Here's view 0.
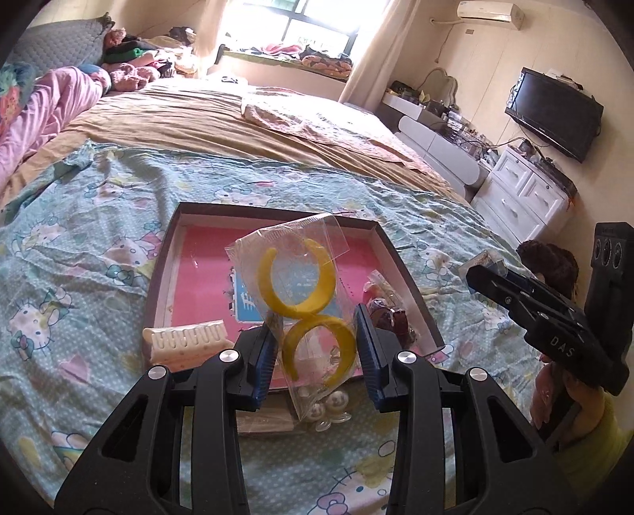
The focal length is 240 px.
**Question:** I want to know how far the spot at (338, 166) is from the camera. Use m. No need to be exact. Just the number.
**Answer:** 0.61

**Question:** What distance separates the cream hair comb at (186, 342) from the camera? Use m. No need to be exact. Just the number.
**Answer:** 0.16

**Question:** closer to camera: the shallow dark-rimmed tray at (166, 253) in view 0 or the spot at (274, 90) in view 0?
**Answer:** shallow dark-rimmed tray at (166, 253) in view 0

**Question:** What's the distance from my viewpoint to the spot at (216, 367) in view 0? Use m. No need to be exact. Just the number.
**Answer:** 0.07

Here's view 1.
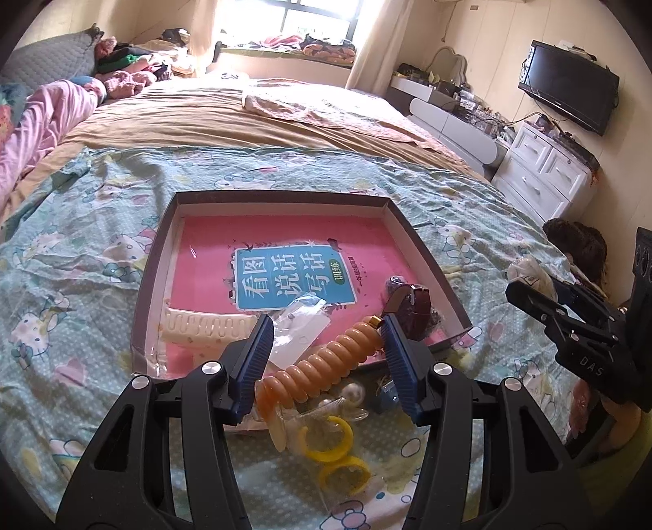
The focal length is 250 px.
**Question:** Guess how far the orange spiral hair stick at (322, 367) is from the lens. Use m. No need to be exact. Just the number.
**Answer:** 0.11

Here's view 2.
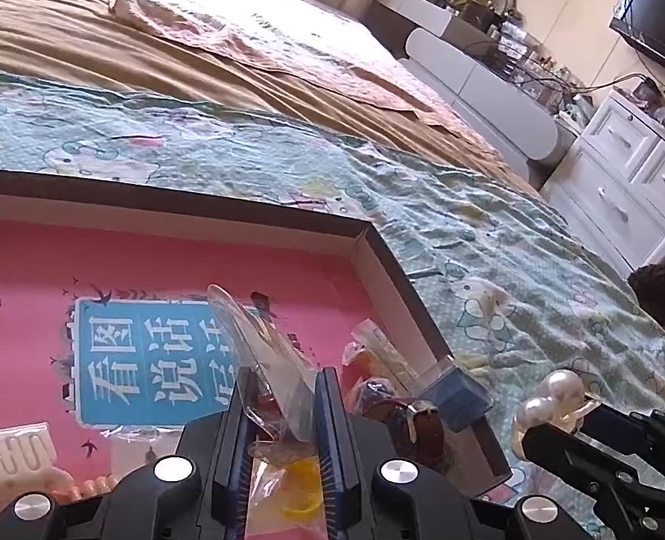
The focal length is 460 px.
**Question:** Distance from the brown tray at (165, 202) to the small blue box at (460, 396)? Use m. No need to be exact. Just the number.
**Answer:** 0.22

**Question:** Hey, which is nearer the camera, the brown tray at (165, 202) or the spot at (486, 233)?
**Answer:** brown tray at (165, 202)

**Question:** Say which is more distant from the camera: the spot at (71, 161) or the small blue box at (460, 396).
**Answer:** spot at (71, 161)

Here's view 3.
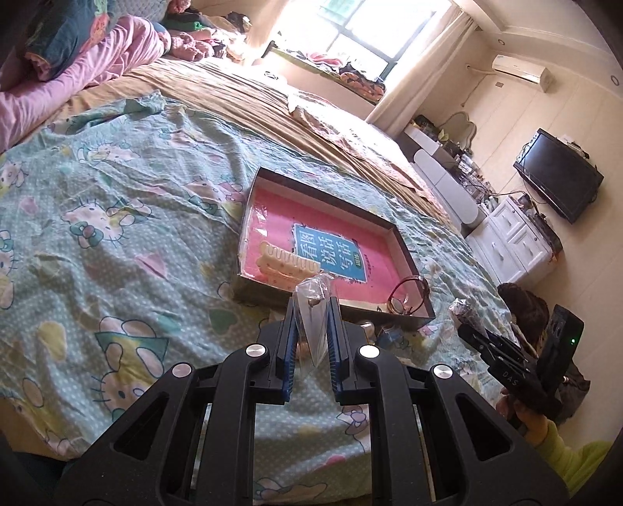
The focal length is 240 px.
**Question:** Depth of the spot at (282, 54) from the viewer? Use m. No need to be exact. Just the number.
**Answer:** 2.04

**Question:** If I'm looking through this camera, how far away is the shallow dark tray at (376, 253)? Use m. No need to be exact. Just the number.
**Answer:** 0.44

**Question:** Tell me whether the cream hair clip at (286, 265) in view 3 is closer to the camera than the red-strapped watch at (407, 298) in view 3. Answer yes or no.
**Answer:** yes

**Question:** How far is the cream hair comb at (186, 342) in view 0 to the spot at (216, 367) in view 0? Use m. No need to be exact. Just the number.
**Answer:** 0.12

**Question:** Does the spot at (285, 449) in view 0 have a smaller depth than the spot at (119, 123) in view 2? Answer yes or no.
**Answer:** yes

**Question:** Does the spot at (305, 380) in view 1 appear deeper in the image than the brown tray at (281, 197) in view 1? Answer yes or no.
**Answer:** no

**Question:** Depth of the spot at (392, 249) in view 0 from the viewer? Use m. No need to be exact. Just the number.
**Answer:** 0.35

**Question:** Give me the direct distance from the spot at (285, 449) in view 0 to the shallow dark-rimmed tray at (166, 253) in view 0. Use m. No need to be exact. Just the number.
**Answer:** 0.22

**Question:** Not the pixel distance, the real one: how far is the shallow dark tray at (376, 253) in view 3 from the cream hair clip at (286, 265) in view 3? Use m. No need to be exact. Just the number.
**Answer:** 0.24

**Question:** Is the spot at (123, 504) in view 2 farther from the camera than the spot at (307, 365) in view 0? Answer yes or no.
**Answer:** no

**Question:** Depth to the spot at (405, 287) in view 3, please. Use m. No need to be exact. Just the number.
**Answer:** 0.40

